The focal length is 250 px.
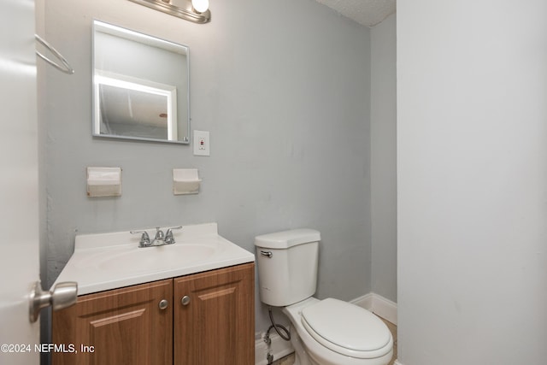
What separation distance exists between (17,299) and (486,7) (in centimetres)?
175

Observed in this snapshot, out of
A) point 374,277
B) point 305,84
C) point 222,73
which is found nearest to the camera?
point 222,73

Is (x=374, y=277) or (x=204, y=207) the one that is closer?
(x=204, y=207)

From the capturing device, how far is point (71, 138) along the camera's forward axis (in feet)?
3.65

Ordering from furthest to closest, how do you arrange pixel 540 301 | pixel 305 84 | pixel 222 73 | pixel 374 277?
pixel 374 277
pixel 305 84
pixel 222 73
pixel 540 301

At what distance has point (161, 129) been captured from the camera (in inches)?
51.0

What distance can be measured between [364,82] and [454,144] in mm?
1157

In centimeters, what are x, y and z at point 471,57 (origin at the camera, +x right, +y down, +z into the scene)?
(89, -56, 115)

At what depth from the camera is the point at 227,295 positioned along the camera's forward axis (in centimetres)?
98

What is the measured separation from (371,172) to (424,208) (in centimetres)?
91

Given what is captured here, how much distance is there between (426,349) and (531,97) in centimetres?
125

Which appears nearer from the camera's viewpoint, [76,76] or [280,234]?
[76,76]

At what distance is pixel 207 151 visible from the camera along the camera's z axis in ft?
4.64

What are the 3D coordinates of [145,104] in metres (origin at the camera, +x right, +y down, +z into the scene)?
(-0.63, -0.39, 1.27)

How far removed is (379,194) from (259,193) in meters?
1.12

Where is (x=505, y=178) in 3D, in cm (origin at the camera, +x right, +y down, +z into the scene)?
(97, -2, 107)

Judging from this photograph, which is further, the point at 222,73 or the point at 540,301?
the point at 222,73

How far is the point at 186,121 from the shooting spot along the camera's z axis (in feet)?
4.41

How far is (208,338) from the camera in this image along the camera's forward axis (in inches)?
36.8

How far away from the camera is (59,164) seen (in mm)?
1090

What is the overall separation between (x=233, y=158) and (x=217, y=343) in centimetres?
92

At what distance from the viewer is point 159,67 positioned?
1.29 metres

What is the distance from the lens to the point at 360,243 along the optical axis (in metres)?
2.13
